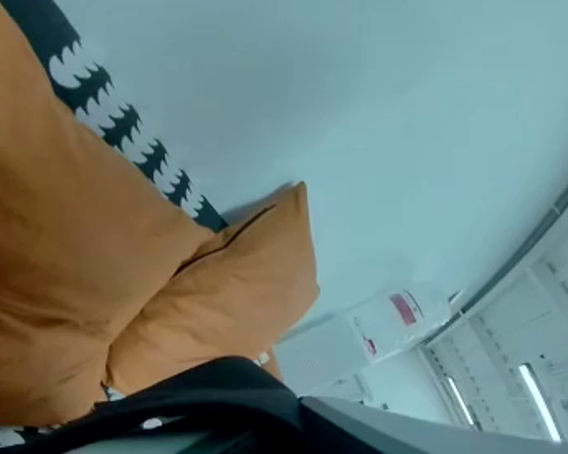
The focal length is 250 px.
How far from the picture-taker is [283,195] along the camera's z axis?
54.9 cm

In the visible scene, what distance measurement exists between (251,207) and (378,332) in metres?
1.002

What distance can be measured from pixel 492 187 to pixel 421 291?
2.100 feet

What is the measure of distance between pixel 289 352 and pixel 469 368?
5.052m

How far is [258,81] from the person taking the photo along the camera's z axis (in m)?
0.400

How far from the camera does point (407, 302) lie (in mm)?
1175

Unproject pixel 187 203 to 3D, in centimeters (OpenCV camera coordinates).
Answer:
(-17.2, -4.4, 43.8)

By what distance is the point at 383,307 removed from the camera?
1.214m

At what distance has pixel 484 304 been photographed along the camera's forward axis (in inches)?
111.95

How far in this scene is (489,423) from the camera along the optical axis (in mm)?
3299

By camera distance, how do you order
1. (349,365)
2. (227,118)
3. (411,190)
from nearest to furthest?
(227,118) → (411,190) → (349,365)

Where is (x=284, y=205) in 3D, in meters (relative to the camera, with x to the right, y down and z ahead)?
(0.002, -0.046, 0.531)

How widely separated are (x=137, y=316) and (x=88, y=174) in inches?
10.39

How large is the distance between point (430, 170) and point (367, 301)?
33.29 inches

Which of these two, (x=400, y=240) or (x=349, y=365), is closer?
(x=400, y=240)

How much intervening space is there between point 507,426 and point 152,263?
20.086 feet

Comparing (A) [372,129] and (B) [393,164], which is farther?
(B) [393,164]

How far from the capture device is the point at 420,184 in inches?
29.12

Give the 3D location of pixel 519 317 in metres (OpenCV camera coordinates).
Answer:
(3.062, 1.038, 2.302)

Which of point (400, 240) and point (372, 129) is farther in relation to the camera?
point (400, 240)

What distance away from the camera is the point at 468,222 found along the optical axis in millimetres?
1081

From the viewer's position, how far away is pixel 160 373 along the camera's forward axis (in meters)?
0.398

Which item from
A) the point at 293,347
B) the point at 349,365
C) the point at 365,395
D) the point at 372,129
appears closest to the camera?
the point at 372,129
